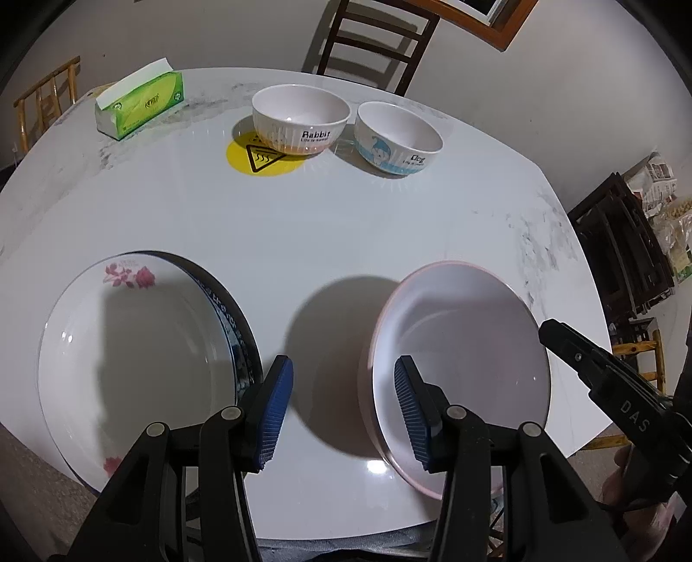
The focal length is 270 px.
**Question:** Which lies at a shorter distance from the camera: the pink-rimmed plate located at x=467, y=346 or the desk located at x=346, y=225? Use a full sentence.
**Answer:** Of the pink-rimmed plate located at x=467, y=346 and the desk located at x=346, y=225, the one in front from the camera's view is the pink-rimmed plate.

**Question:** camera to the spot at x=366, y=337 distance pls
Use a full sentence.
**Answer:** The range from the camera to the spot at x=366, y=337 is 0.214 metres.

**Question:** When you look at this photo, can you tell me which of the two, the spot at x=565, y=205 or the yellow warning sticker located at x=255, y=159, is positioned farther away from the camera that took it? Use a full sentence.
**Answer:** Comparing the spot at x=565, y=205 with the yellow warning sticker located at x=255, y=159, the object at greater depth is the spot at x=565, y=205.

